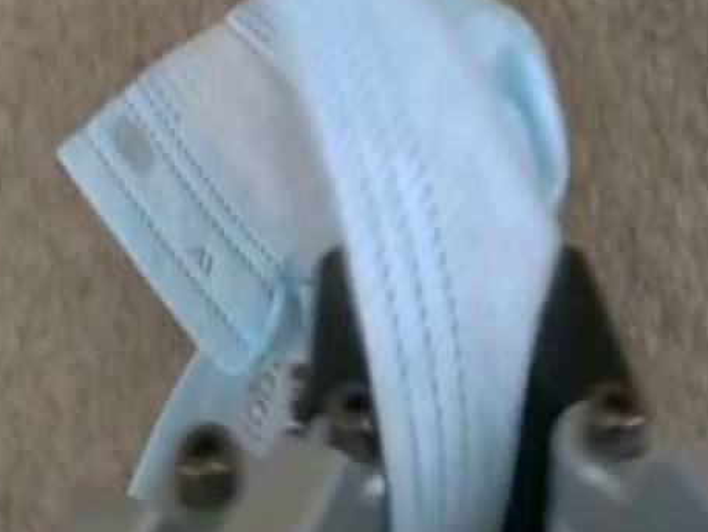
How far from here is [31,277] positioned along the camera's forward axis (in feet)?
0.501

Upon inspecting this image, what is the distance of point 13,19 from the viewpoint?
0.499 ft

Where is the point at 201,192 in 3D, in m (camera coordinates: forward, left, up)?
(0.137, 0.027, 0.010)

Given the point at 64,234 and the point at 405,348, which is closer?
the point at 405,348

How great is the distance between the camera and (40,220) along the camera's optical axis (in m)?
0.152

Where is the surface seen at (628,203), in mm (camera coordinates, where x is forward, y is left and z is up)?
(135, -50, 9)

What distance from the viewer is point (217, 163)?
0.137 m

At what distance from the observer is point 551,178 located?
133mm

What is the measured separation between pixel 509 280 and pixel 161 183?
0.067 metres

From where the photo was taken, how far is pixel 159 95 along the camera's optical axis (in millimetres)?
140

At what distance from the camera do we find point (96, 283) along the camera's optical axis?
151 millimetres

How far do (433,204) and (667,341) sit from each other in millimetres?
57

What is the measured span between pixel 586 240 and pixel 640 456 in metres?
0.057

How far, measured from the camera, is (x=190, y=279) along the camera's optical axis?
0.455 feet

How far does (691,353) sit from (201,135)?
0.093m

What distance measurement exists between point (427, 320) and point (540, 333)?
0.058 feet

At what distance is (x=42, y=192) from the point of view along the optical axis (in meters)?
0.152

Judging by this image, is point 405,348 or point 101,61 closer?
point 405,348

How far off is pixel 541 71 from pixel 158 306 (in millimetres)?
80

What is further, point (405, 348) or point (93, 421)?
point (93, 421)

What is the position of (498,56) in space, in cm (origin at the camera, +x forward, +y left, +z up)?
(12.9, -2.5, 2.7)
